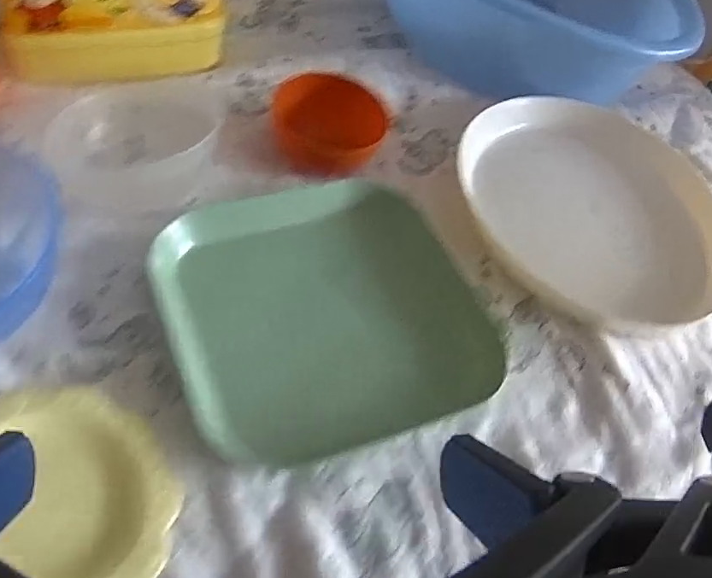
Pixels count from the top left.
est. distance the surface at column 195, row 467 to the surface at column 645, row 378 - 221 millimetres
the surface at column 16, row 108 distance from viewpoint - 349 millimetres
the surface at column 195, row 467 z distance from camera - 234 millimetres
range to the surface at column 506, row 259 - 322 millimetres
